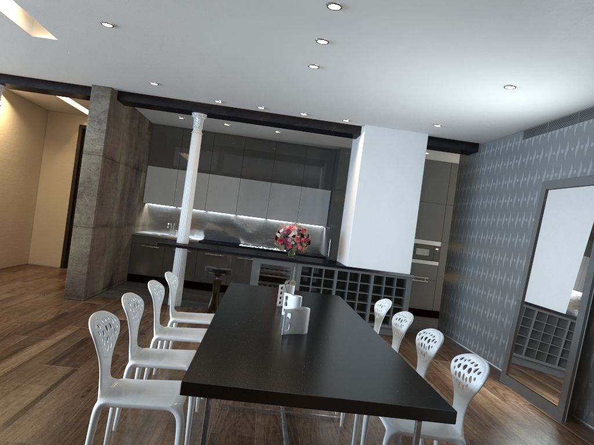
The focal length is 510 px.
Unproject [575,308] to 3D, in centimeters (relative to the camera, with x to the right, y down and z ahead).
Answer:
(259, 80, 479)

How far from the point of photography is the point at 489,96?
524 centimetres

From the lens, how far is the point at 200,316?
4.96 m

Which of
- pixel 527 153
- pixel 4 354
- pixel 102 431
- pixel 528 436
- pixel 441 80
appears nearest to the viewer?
pixel 102 431

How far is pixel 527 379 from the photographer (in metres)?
5.29

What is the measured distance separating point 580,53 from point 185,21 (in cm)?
310

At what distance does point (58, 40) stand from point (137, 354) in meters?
3.57

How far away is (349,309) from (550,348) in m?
2.05

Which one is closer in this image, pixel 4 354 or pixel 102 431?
pixel 102 431

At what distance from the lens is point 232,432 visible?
346 cm

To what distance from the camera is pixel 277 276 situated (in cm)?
738

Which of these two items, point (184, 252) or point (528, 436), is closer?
point (528, 436)

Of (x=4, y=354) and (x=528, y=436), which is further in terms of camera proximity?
(x=4, y=354)

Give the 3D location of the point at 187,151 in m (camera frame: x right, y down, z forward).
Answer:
(-2.11, -1.36, 9.88)

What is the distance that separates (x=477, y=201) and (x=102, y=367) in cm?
622

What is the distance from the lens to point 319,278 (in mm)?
7723

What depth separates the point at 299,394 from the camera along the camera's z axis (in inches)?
86.5

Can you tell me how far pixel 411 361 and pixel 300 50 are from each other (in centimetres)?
378

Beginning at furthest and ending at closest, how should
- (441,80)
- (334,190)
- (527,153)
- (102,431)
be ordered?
(334,190) → (527,153) → (441,80) → (102,431)

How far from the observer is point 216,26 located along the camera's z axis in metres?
4.29

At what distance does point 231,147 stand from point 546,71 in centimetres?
655

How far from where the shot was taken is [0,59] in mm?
6388

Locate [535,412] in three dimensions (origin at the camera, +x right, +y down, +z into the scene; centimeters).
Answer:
(222, 177, 479)
